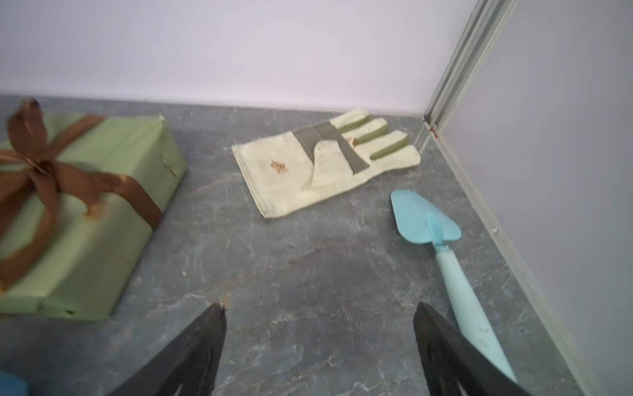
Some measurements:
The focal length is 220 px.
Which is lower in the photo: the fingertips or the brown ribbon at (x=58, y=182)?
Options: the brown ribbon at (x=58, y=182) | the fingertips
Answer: the fingertips
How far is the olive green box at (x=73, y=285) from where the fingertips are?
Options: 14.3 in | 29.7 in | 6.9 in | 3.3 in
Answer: 6.9 in
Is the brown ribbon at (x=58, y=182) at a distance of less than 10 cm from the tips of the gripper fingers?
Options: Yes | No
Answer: No
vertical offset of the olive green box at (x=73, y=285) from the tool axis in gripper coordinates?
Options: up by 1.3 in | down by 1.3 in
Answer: down by 1.3 in
